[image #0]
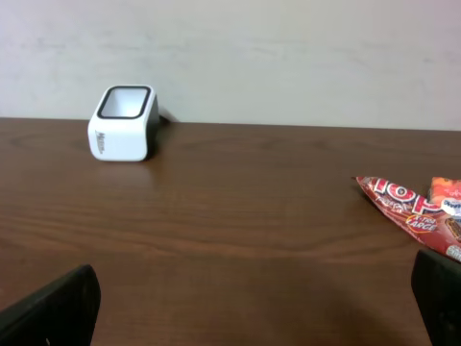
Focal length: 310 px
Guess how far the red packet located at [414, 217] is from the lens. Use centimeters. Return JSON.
{"result_cm": 33.9}
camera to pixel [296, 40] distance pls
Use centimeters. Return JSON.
{"result_cm": 52.0}
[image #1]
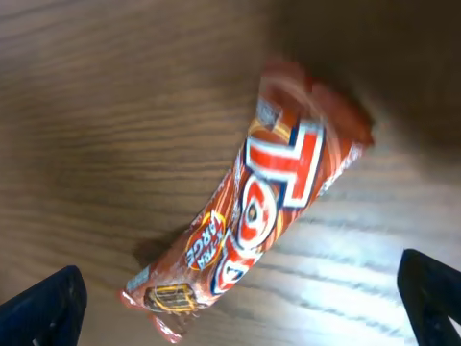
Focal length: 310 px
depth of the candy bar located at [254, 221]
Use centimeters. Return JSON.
{"result_cm": 12.9}
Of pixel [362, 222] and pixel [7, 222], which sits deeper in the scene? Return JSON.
{"result": "pixel [7, 222]"}
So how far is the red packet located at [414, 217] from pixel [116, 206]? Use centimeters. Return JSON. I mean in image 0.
{"result_cm": 35.6}
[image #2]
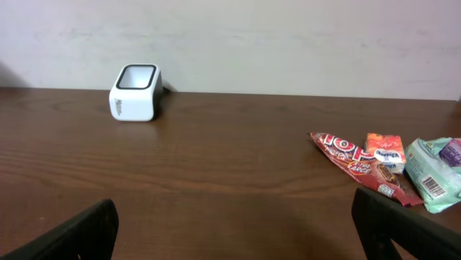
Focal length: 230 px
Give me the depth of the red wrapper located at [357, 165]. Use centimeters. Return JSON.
{"result_cm": 34.5}
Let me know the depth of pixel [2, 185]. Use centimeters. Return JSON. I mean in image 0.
{"result_cm": 44.3}
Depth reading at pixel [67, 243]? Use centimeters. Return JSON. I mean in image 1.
{"result_cm": 24.0}
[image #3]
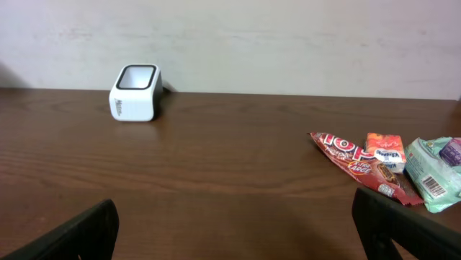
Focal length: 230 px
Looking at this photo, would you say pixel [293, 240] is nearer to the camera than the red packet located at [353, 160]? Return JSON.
{"result": true}
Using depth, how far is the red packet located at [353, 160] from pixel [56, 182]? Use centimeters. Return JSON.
{"result_cm": 44.0}
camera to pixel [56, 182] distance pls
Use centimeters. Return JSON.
{"result_cm": 33.4}
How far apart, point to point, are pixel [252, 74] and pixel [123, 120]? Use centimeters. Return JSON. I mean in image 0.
{"result_cm": 23.8}
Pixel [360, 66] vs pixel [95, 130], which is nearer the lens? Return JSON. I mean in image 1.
{"result": "pixel [360, 66]"}
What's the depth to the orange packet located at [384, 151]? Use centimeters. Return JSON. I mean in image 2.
{"result_cm": 35.5}
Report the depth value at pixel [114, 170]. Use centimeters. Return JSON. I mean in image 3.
{"result_cm": 35.7}
